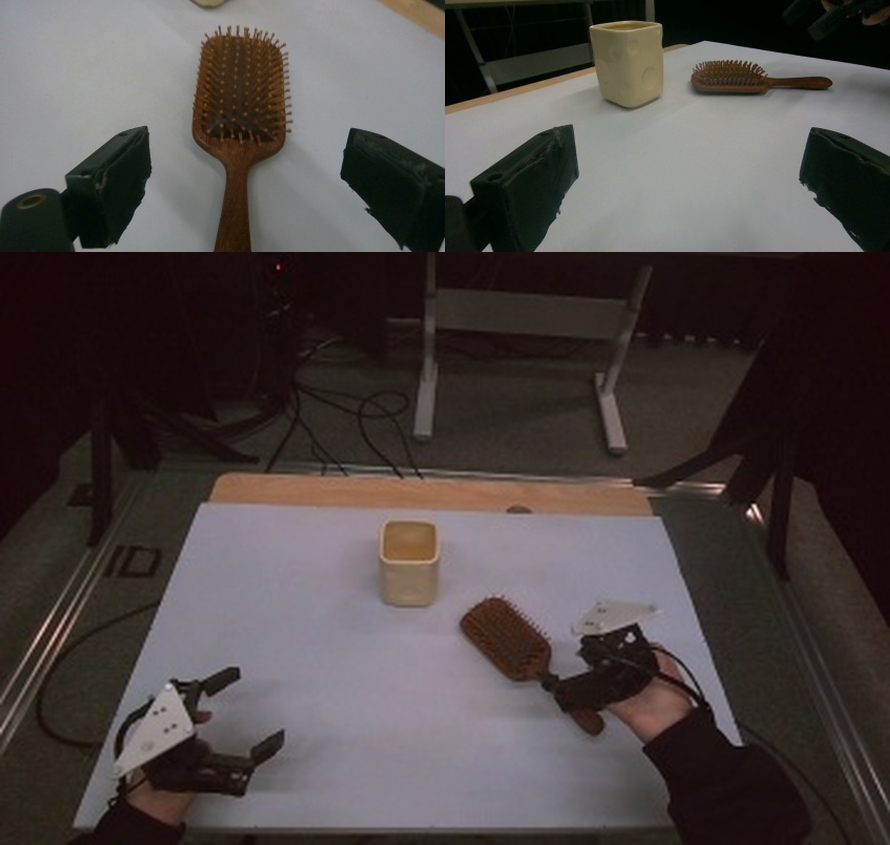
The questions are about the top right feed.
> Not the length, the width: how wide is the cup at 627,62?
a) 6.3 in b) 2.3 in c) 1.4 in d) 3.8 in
d
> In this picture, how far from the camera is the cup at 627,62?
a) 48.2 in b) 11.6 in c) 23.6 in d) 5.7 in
b
